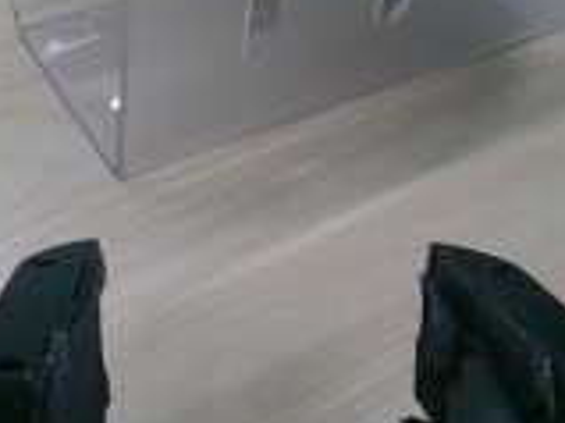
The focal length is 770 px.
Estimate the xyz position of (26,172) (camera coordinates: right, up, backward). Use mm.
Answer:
(-63, 10, -184)

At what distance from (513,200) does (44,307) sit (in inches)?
6.04

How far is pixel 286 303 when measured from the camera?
174 mm

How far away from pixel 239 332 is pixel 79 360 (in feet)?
0.278

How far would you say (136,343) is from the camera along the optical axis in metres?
0.160

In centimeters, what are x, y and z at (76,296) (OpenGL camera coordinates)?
(-2.4, -1.0, -8.8)

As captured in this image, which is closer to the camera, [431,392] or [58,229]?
[431,392]

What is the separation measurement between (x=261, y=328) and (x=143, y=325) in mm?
26

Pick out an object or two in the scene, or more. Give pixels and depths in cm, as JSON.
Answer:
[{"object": "rack", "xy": [282, 1], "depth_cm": 17.2}]

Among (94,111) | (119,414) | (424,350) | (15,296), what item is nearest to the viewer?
(15,296)

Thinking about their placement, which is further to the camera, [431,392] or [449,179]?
[449,179]

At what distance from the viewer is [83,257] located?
9.8 centimetres

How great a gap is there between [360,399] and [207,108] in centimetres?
7.6

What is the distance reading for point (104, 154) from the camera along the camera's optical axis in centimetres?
19.0

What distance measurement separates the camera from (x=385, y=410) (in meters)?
0.162

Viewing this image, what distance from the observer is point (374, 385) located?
165mm

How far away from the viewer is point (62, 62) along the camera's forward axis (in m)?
0.209

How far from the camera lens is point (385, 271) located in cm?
18.6
